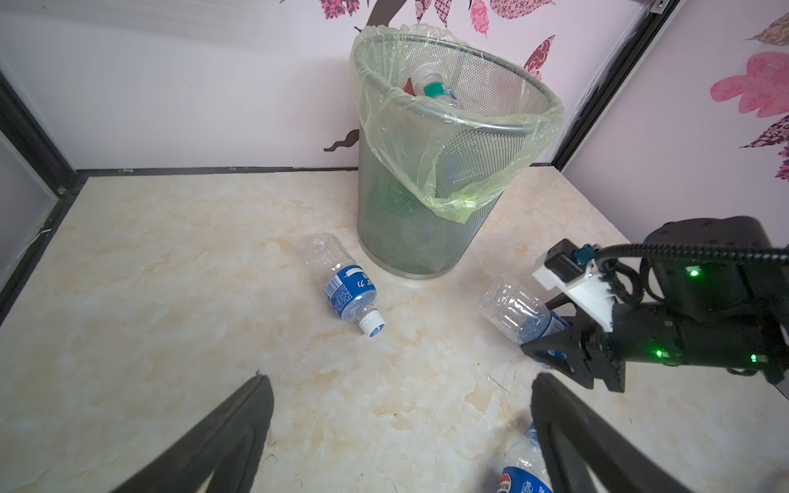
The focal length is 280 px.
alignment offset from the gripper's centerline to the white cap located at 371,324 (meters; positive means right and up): -0.034, -0.174
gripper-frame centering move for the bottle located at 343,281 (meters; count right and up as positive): -0.072, -0.133
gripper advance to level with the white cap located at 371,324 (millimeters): 216
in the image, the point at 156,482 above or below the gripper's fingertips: below
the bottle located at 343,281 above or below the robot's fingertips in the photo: above
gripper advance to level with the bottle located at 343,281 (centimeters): 24.9
